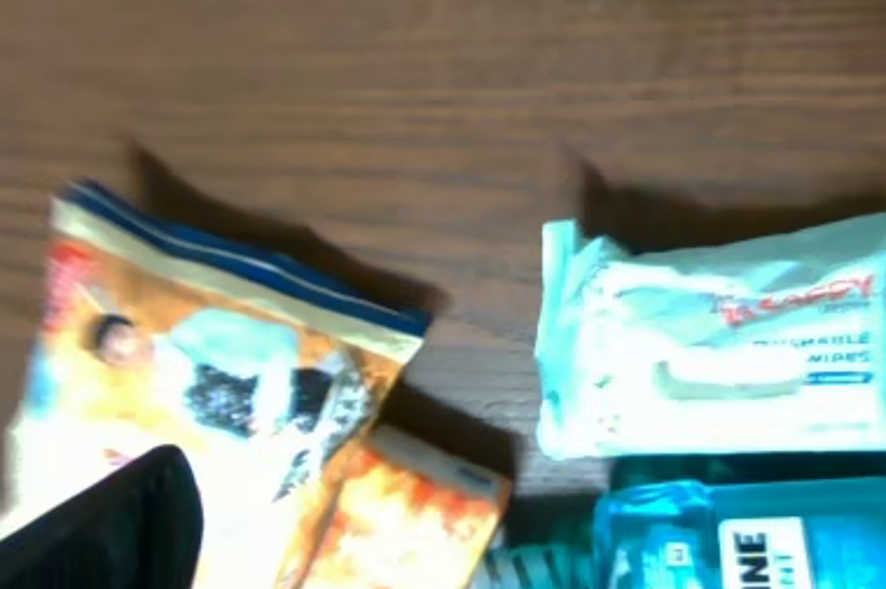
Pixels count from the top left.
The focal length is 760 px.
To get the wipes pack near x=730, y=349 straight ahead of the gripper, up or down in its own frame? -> Down.
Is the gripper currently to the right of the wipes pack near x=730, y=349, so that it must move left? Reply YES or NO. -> NO.
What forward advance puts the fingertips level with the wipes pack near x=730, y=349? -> 0.115 metres.
